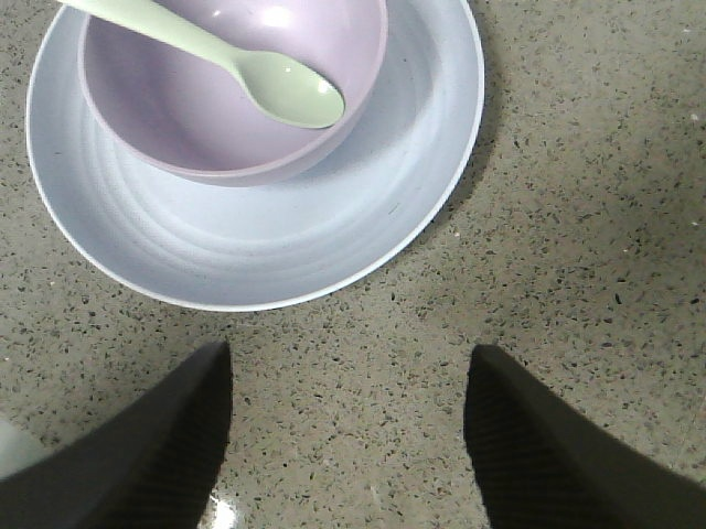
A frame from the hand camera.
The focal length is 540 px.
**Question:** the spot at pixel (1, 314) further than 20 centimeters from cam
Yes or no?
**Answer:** yes

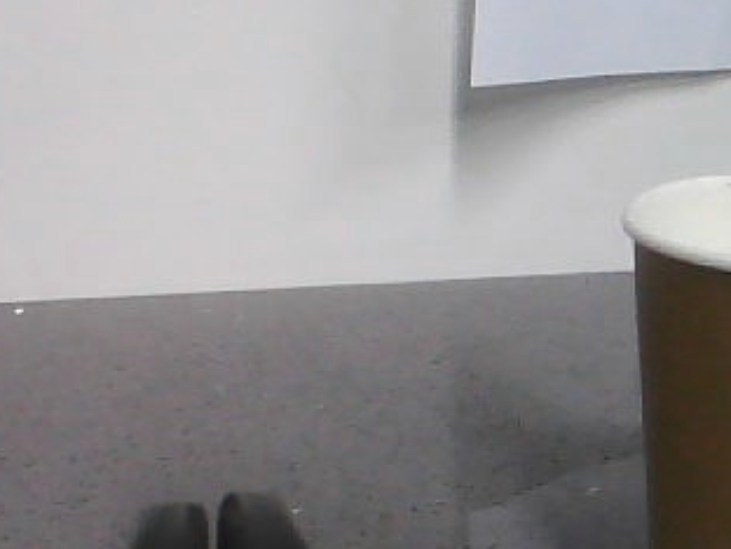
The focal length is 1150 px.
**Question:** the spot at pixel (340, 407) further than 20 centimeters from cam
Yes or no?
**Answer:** yes

